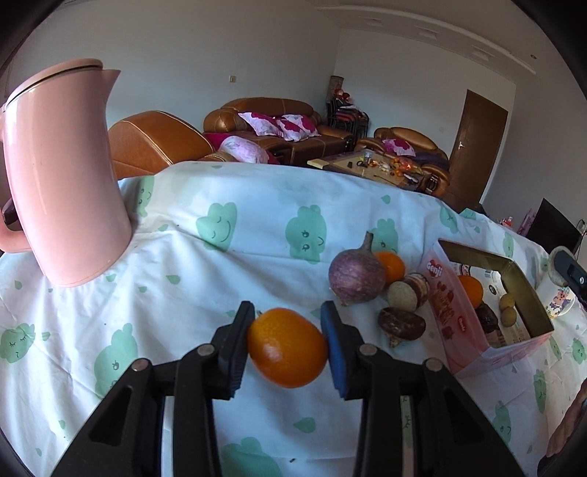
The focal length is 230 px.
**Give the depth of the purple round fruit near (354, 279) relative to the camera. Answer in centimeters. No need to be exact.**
17 centimeters

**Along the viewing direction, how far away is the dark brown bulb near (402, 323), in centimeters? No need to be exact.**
15 centimeters

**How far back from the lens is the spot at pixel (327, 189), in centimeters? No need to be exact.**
25 centimeters

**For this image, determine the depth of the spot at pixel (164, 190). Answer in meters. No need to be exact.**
0.23 meters

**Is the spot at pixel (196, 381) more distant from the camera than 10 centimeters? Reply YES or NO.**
NO

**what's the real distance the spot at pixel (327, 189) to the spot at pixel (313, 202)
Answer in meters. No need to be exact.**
0.03 meters

